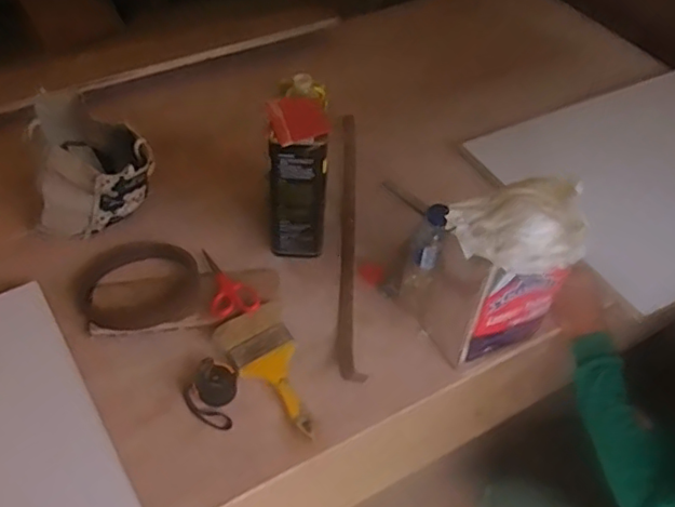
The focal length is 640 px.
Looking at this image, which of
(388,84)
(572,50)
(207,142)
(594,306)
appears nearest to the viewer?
(594,306)

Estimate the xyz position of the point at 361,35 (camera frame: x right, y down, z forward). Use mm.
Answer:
(54, -508, 1518)

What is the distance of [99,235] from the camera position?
1.09 meters

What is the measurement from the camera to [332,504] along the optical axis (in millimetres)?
992

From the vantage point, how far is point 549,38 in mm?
1625

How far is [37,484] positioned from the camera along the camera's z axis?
2.483ft

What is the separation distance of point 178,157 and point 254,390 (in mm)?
546

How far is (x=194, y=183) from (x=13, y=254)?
0.33m

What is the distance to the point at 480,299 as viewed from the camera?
84.7 centimetres

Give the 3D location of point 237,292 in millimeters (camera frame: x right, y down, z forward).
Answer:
(-155, 60, 979)

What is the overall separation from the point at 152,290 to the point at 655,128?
1016 mm

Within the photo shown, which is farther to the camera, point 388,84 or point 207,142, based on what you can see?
point 388,84

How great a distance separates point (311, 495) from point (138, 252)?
1.590ft

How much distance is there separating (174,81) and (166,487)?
90.4cm

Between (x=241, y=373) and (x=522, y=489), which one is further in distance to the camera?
(x=522, y=489)

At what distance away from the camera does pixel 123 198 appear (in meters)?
1.07

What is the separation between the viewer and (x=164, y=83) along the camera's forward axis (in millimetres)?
1382

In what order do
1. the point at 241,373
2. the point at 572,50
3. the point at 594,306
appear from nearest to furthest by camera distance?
the point at 241,373, the point at 594,306, the point at 572,50

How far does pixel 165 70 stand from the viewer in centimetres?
139.2

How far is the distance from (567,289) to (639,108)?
20.65 inches

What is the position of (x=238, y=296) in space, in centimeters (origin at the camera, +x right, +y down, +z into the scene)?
(-15.3, 6.7, 97.5)

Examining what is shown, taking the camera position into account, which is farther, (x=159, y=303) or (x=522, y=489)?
(x=522, y=489)

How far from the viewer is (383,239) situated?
43.31 inches
